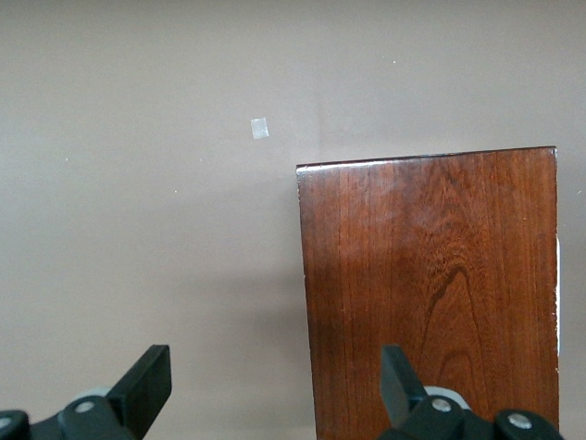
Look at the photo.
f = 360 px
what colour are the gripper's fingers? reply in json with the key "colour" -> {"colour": "black"}
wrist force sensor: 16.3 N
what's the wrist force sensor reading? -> the wrist force sensor reads 16.3 N.
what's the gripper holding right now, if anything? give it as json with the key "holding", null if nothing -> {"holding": null}
Do you think the point at [447, 171] or the point at [208, 400] is closer to the camera? -> The point at [447, 171] is nearer.
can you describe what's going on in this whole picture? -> a glossy reddish-brown wooden panel stands in front of a plain greyish-beige wall, with a small pale square patch on the wall. two black gripper fingers poke in from the bottom edge, spread apart.
